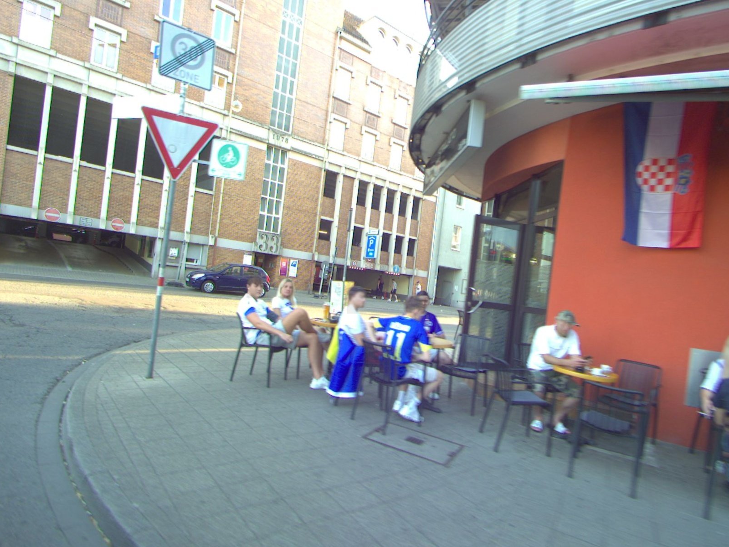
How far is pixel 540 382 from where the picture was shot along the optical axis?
4680 mm

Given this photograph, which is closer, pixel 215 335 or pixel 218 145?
pixel 218 145

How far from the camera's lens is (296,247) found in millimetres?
28746

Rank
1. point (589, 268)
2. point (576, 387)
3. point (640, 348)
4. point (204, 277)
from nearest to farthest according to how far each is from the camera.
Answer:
point (576, 387) < point (640, 348) < point (589, 268) < point (204, 277)

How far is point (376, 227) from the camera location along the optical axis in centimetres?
3272

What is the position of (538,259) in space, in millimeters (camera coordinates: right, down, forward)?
(2664, -213, 6789)

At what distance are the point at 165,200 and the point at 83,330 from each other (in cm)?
1742

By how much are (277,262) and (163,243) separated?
6.57 metres

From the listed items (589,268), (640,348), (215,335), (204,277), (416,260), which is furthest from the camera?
(416,260)

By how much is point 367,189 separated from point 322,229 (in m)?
4.67

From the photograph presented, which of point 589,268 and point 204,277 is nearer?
point 589,268

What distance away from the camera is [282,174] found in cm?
2803

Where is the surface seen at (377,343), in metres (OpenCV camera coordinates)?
(0.14, 0.71, 4.74)

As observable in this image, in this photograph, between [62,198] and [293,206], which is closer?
[62,198]

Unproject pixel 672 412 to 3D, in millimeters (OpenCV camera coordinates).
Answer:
(3380, 1465, 4788)

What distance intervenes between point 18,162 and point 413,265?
24400 millimetres

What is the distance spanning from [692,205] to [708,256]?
57cm

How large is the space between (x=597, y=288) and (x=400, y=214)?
34.3 metres

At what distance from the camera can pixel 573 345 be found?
15.9 ft

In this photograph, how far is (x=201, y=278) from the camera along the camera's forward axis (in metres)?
21.2

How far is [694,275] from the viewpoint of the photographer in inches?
188

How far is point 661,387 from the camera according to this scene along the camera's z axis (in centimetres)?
459

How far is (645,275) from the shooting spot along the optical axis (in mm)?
5073
